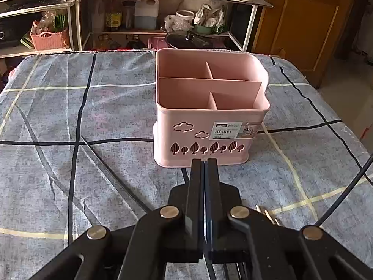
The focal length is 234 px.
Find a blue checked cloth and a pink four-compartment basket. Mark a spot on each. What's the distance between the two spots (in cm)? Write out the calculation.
Blue checked cloth: at (37, 143), depth ≈ 30.7 cm
Pink four-compartment basket: at (178, 143), depth ≈ 31.2 cm
Difference across the image ≈ 23.8 cm
Depth difference = 31.2 - 30.7 = 0.5 cm
Distance = sqrt(difference across the image^2 + depth difference^2) = sqrt(23.8^2 + 0.5^2) = 23.8 cm
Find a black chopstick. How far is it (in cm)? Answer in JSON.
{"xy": [117, 175], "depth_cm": 30.0}
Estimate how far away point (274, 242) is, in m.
0.064
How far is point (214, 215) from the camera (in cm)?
7.8
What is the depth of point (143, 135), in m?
0.372
